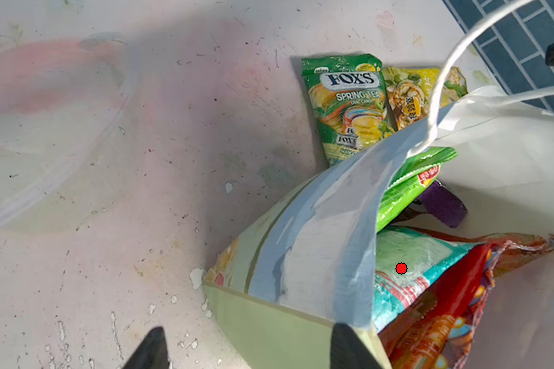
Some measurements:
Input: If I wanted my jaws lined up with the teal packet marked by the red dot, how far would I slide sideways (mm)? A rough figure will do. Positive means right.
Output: 99
